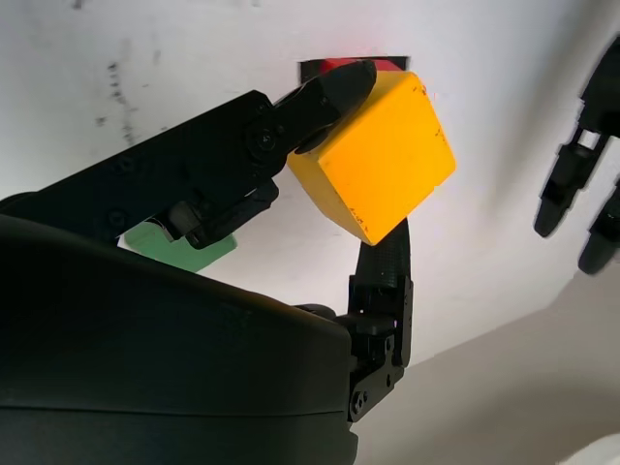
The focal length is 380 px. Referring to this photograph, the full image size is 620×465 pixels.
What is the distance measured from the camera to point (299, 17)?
217mm

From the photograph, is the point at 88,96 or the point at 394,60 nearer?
the point at 88,96

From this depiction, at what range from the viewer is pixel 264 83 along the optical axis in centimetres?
23.6

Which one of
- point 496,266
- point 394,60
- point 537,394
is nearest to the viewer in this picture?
point 394,60

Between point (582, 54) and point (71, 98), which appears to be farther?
point (582, 54)

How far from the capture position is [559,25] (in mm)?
307

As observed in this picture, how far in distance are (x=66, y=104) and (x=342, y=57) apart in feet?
0.53

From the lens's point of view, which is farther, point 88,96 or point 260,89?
point 260,89

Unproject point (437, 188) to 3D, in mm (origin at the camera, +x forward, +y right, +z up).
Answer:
(394, 123, 47)

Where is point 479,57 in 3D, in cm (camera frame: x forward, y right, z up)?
(29.5, 12.6, 13.7)

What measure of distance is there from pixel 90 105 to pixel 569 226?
0.70 metres

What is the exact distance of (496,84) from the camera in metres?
0.32

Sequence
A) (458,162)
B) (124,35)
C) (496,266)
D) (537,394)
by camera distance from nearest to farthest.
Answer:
(124,35), (458,162), (496,266), (537,394)

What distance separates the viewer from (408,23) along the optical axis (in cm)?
24.9

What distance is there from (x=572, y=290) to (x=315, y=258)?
2.824 ft

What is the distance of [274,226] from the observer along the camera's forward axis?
329 millimetres

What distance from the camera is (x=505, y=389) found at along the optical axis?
0.92 m

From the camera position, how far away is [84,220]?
6.7 centimetres

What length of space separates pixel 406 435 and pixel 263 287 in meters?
0.66

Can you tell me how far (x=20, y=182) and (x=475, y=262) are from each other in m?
0.54

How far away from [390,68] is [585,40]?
21.1 centimetres

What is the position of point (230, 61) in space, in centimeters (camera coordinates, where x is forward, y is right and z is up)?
(21.8, -5.1, 9.9)

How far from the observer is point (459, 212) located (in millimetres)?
447
